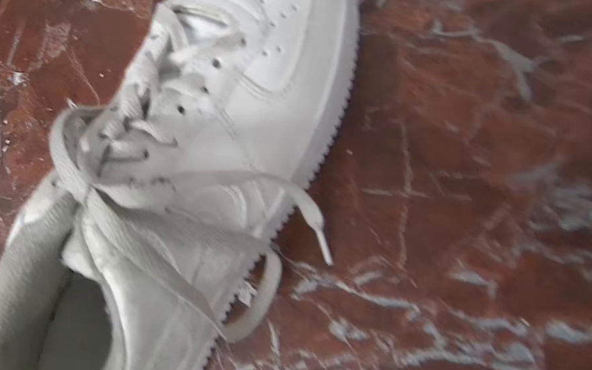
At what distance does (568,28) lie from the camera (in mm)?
241

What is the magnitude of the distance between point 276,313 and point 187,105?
0.11 m

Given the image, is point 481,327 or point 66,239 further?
point 481,327

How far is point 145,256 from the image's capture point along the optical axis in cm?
15.5

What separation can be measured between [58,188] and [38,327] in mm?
75

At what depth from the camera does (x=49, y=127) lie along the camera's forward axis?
0.28 m

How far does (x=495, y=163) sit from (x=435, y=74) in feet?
0.15

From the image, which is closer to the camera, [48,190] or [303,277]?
[48,190]

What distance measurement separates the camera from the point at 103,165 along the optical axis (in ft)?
0.52

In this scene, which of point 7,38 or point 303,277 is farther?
point 7,38

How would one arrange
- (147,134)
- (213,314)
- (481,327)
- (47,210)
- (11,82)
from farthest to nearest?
(11,82) > (481,327) > (213,314) > (147,134) > (47,210)

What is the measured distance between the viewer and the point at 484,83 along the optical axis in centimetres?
24.2

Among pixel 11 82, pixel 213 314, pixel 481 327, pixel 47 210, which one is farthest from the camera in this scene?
pixel 11 82

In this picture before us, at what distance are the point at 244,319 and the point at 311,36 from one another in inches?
4.95

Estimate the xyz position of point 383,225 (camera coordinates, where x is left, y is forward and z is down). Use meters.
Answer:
(-0.037, 0.238, 0.018)

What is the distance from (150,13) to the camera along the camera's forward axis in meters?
0.28

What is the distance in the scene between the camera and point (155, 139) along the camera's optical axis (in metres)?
0.17

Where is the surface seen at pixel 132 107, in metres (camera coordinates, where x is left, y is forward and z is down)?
(0.065, 0.170, -0.029)

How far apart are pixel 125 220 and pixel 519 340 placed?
16.9 centimetres

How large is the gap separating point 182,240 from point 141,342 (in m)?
0.04

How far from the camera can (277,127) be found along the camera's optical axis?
196 millimetres

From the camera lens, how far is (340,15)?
20.9 cm

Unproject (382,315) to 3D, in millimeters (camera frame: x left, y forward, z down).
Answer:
(-35, 232, 56)
